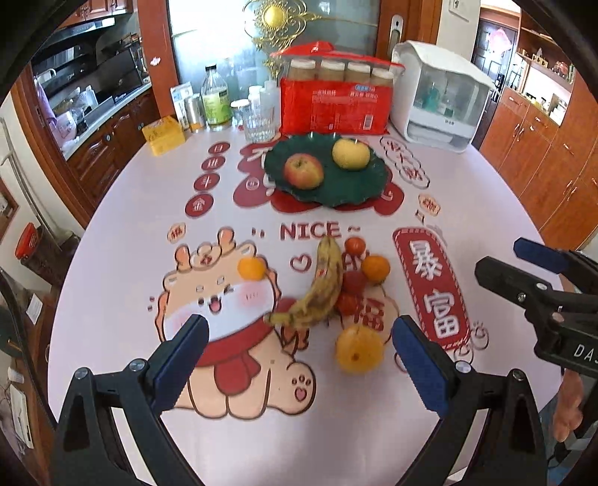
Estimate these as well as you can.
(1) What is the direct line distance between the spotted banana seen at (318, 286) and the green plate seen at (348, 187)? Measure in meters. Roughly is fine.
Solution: Roughly 0.23m.
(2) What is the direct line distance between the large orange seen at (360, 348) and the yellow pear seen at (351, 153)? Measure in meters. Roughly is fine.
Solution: Roughly 0.33m.
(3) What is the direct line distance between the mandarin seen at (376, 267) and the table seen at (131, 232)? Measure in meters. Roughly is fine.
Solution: Roughly 0.42m.
